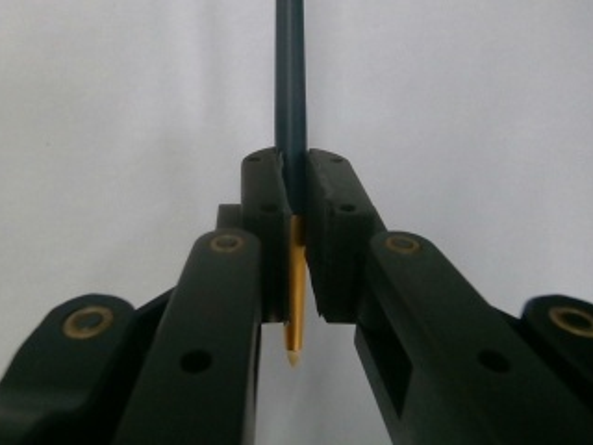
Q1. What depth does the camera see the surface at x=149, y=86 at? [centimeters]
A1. Around 14.2 centimeters.

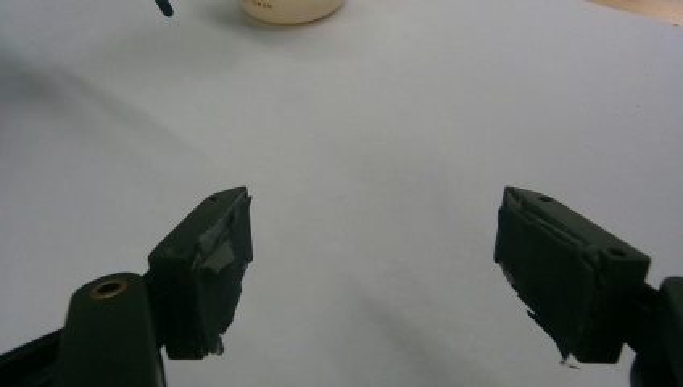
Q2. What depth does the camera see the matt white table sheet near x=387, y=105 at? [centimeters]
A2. Around 23.3 centimeters.

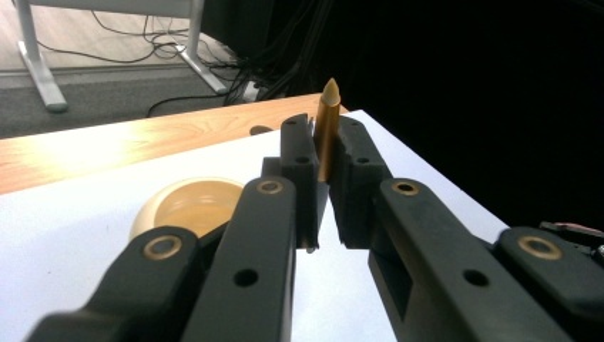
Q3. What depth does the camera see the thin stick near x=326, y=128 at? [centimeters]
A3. Around 10.3 centimeters.

